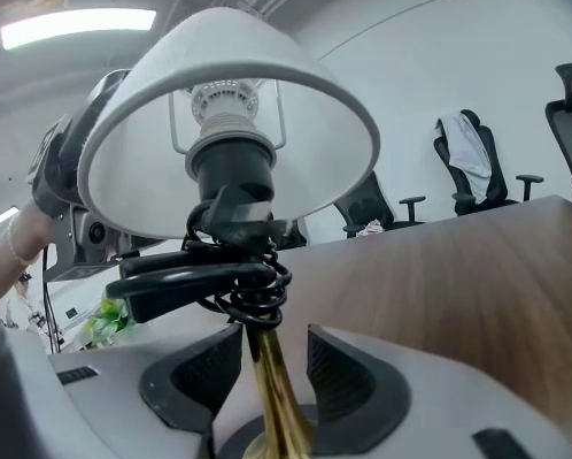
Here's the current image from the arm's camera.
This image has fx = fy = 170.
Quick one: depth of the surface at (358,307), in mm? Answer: about 262 mm
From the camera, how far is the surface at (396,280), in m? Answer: about 0.283 m
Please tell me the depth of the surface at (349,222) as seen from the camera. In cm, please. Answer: about 144.3 cm
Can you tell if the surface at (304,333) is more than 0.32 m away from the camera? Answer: no
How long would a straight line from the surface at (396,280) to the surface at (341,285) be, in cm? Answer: about 11.0 cm
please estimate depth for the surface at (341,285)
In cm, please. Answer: about 34.5 cm
